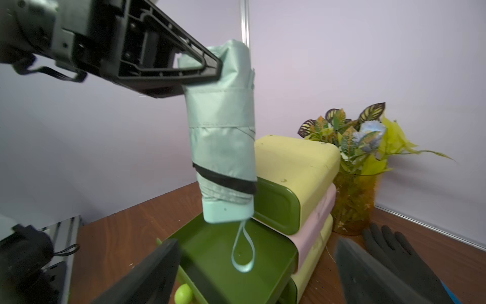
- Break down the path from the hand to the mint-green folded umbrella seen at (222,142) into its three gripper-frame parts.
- Left by 26 millimetres, up by 28 millimetres, forward by 78 millimetres
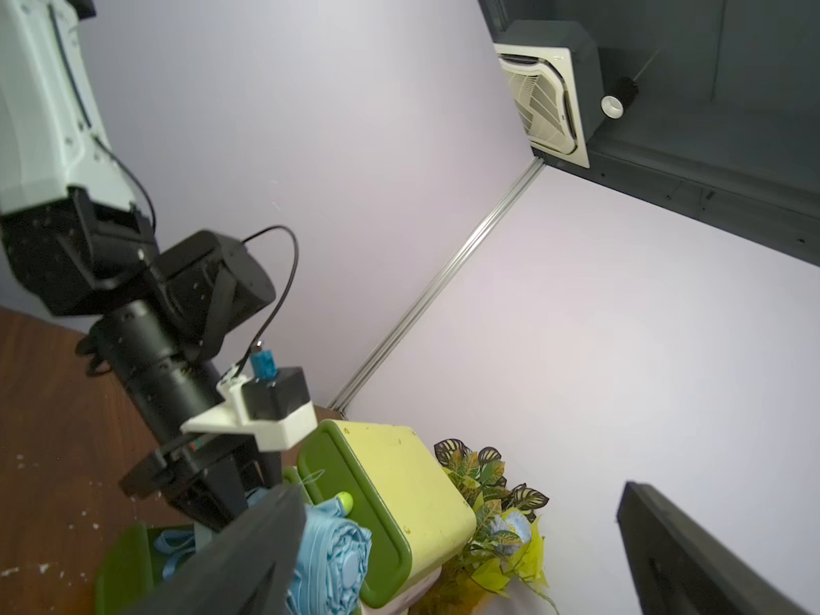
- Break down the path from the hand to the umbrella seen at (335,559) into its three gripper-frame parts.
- Left by 80 millimetres, down by 167 millimetres, forward by 80 millimetres
